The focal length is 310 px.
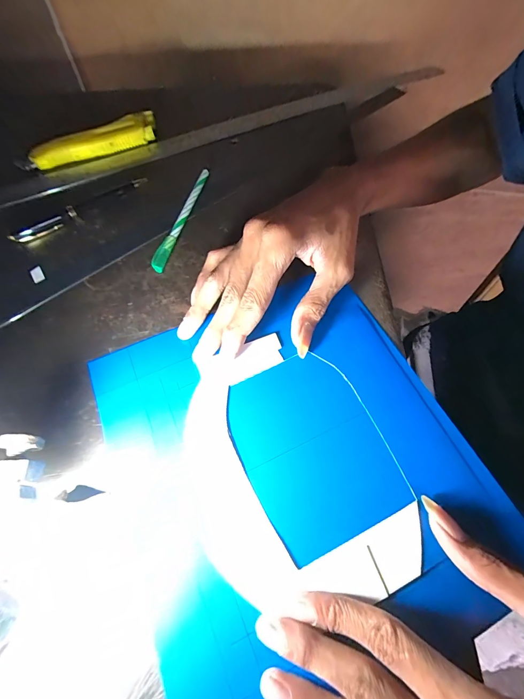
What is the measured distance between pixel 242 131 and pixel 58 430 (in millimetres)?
369

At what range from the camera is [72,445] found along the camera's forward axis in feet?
0.664

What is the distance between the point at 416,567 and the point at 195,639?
12.0 cm

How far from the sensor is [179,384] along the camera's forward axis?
0.221m

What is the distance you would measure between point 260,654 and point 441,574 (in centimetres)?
10.1

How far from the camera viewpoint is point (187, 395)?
21.8 centimetres

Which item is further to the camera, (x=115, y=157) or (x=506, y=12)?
(x=506, y=12)

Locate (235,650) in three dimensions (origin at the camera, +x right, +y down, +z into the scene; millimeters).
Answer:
(-13, 147, 153)

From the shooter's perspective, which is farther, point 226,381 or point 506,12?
point 506,12

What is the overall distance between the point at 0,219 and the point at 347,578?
0.420m

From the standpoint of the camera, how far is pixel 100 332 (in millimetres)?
243

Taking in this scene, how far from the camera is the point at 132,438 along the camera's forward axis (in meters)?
0.206

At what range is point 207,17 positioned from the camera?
0.584 meters

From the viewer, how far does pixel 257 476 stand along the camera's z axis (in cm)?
19.2

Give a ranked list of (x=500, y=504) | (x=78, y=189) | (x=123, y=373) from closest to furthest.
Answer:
(x=500, y=504) → (x=123, y=373) → (x=78, y=189)

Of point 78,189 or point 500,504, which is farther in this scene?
point 78,189

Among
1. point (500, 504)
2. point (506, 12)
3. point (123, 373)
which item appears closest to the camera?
point (500, 504)

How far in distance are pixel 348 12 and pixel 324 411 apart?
0.692 metres

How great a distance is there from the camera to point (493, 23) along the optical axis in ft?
1.832

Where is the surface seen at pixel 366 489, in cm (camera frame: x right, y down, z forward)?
(6.3, 8.4, 18.8)

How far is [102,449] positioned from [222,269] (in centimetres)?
14.7

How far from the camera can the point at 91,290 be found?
0.863ft

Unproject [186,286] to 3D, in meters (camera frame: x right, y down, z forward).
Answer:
(-0.063, -0.053, 0.262)
